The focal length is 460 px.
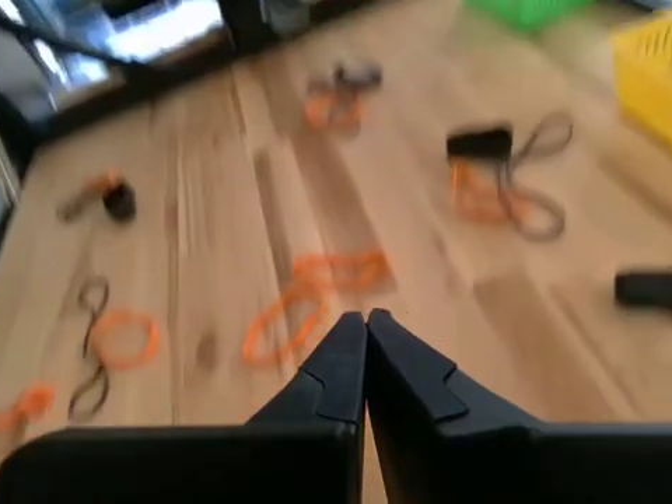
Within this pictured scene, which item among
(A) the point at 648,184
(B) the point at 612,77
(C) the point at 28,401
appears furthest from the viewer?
(B) the point at 612,77

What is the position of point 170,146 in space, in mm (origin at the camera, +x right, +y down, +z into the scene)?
(-203, -129, 551)

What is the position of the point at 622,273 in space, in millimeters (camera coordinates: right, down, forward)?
(172, 13, 278)

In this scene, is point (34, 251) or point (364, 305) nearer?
point (364, 305)

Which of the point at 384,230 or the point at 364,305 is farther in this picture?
the point at 384,230

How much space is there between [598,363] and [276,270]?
23.4cm

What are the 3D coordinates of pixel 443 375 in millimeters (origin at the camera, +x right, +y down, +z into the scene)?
(17, 19, 72)

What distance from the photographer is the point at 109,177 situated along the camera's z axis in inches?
21.01

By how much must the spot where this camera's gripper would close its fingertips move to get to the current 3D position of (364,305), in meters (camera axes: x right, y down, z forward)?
(0.012, 0.020, 0.220)

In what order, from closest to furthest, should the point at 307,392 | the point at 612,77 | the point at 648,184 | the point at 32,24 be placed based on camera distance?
the point at 307,392
the point at 648,184
the point at 612,77
the point at 32,24

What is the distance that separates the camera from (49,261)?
18.70 inches

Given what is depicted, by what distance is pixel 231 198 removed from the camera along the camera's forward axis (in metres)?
0.453

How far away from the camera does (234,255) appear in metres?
0.400

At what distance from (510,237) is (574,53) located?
0.766 ft

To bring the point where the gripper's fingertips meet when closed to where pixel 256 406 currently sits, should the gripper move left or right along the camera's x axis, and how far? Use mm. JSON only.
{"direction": "left", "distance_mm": 61}

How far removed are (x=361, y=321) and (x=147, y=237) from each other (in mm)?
406

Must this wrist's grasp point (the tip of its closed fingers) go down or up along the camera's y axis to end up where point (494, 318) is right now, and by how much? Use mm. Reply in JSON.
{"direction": "down", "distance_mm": 25}

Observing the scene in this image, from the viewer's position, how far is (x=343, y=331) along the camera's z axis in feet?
0.297

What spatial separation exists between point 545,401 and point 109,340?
33.1 centimetres

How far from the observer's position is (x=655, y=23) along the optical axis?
34.5 cm

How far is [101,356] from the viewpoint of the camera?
0.370 meters

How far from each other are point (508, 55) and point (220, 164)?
0.321 metres

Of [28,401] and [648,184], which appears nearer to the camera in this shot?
[648,184]

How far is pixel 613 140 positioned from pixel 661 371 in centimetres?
19.2

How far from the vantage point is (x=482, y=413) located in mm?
61

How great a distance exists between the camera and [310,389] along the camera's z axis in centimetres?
6.6

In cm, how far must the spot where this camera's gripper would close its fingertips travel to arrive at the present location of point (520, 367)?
19.9
